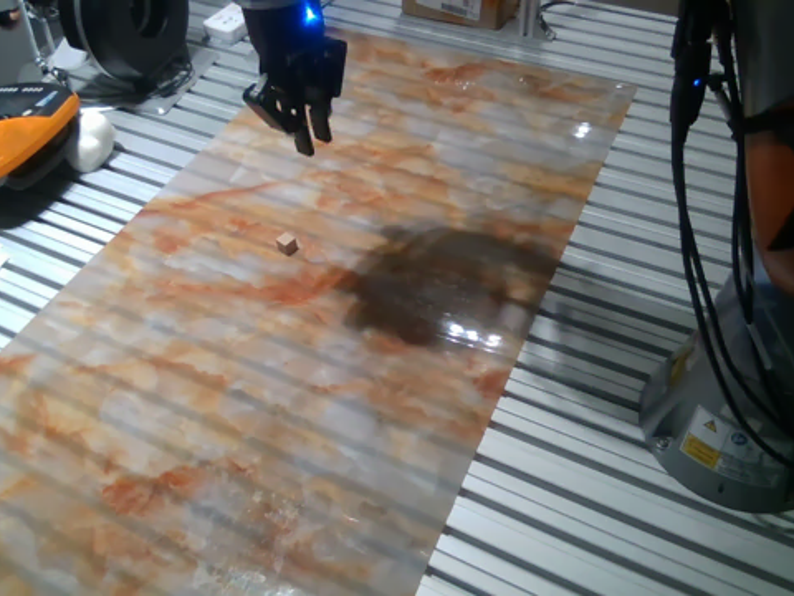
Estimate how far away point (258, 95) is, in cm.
73.6
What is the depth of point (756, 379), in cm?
66.6
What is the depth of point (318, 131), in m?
0.84
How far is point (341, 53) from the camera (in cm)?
80.0
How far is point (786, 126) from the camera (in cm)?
48.6
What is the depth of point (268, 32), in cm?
70.7
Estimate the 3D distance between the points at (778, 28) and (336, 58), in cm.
45.8
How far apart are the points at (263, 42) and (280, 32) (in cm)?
2.2
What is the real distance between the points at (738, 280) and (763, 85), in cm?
24.2
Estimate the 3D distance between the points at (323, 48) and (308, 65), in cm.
2.6
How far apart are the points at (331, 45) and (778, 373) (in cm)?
53.6
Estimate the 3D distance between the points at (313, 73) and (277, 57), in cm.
5.2
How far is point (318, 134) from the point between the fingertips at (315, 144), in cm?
1.5
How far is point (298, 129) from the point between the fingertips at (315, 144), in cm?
4.4
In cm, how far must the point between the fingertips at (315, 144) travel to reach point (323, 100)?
5.5
